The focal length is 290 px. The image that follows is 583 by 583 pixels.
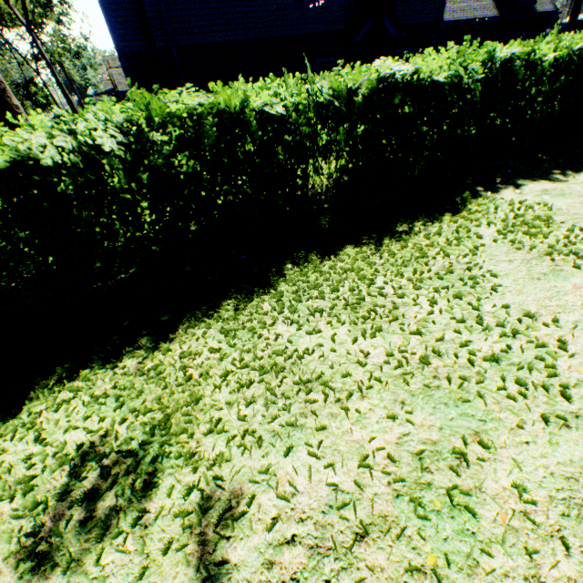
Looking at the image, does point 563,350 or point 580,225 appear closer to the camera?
point 563,350

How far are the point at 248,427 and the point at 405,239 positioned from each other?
3868mm

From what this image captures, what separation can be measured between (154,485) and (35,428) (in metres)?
1.67

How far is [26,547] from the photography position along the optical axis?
7.47 feet

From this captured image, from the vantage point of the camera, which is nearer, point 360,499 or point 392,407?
point 360,499

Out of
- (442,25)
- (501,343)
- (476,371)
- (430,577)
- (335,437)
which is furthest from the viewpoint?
(442,25)

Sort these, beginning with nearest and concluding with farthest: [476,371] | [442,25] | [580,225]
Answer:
[476,371] < [580,225] < [442,25]

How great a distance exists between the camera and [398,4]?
14422mm

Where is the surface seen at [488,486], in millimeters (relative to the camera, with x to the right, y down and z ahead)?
(1432, 1419, 2117)

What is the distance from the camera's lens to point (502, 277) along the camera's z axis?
392 cm

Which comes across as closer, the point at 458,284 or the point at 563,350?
the point at 563,350

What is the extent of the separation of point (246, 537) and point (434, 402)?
1883 millimetres

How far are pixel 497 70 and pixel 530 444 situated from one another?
839 centimetres

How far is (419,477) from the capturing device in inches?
87.1

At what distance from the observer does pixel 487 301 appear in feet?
11.8

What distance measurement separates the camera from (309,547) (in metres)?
1.99

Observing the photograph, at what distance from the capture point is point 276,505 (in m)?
2.21

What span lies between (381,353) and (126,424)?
2746 mm

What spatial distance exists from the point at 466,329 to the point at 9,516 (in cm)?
467

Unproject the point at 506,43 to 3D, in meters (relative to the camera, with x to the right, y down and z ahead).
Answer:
(13.76, -15.93, 18.70)

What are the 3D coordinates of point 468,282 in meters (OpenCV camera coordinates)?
(2.38, -0.12, 3.92)

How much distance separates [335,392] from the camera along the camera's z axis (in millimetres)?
2867

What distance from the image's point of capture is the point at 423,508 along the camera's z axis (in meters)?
2.06
